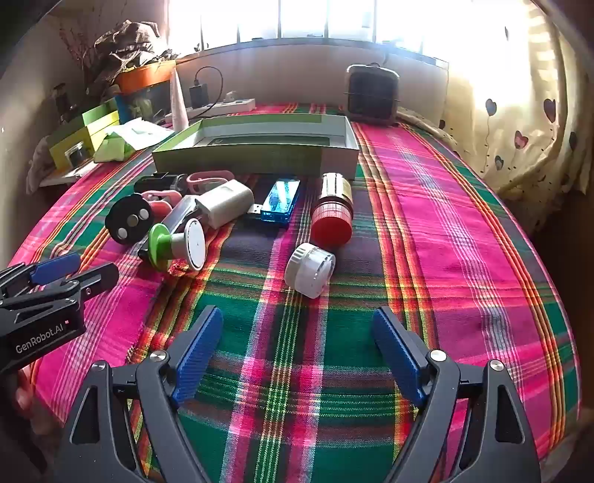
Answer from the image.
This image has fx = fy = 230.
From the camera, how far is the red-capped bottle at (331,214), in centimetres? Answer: Looks like 14.1 centimetres.
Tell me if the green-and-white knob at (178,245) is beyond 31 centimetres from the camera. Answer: no
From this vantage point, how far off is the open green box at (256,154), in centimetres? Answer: Roughly 21.9 centimetres from the viewpoint.
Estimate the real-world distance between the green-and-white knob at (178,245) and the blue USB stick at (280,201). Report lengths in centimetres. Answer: About 8.5 centimetres apart.
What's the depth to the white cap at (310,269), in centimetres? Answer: Estimated at 11.6 centimetres.
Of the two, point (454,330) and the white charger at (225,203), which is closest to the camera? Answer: Point (454,330) is closer.
